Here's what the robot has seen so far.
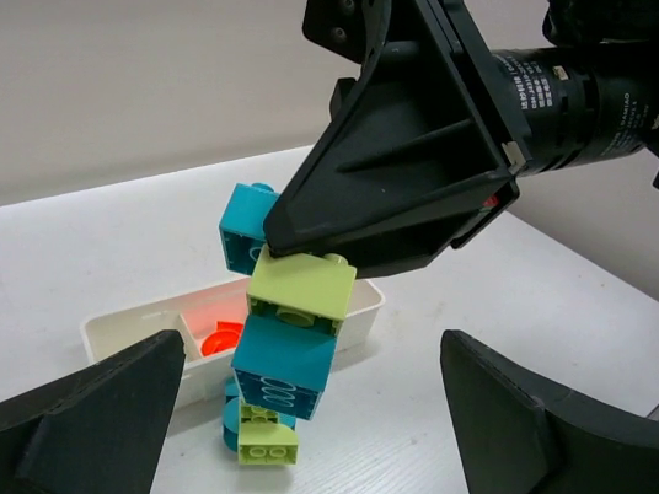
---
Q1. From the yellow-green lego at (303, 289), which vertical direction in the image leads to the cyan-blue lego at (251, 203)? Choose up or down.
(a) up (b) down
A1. a

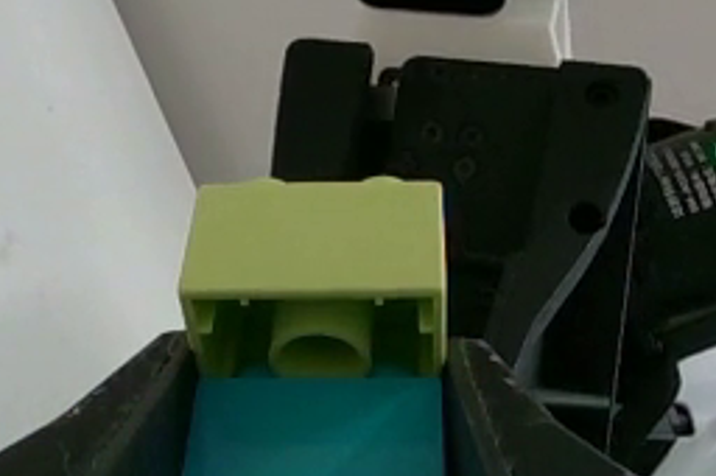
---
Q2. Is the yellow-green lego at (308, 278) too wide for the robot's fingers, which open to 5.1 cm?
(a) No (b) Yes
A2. a

